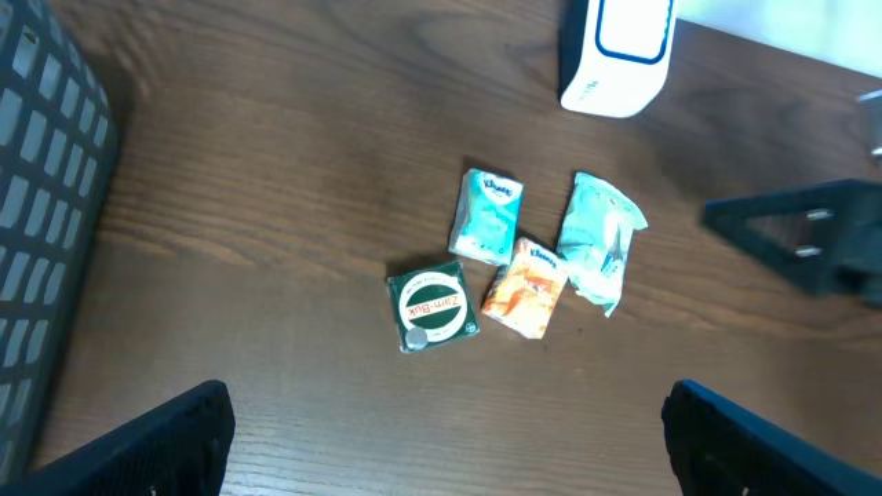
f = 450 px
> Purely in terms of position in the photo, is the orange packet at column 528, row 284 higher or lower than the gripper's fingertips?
Higher
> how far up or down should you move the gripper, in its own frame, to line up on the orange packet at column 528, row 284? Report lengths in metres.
0.120 down
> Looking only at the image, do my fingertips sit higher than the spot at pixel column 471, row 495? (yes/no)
Yes
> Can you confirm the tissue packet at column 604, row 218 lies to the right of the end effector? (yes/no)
Yes
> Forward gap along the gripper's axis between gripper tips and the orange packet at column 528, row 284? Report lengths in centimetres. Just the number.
25.4
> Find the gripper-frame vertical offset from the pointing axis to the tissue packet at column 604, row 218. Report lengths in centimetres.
7.9 down
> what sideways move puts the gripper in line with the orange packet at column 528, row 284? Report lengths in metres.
0.070 to the right
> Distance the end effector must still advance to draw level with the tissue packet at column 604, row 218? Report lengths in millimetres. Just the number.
301
